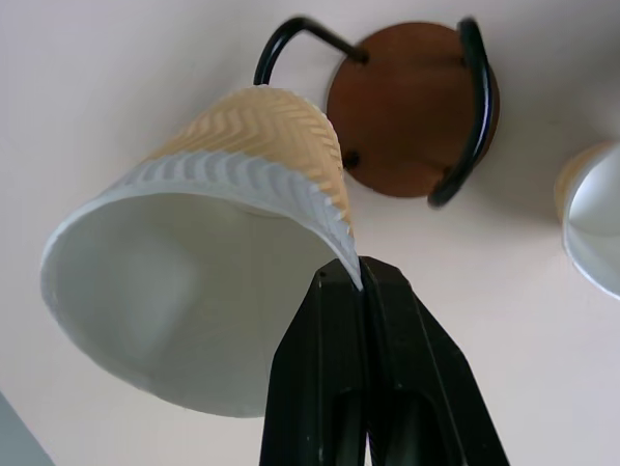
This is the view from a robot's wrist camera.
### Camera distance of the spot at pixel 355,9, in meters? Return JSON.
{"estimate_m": 0.259}

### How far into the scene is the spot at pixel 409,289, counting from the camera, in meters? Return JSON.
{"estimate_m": 0.074}

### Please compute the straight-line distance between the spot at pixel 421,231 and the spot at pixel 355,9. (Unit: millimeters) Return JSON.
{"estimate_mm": 151}

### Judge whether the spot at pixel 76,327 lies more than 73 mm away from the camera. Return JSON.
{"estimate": true}

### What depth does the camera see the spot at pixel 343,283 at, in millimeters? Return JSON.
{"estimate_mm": 76}

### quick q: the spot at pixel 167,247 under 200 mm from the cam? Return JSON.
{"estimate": true}

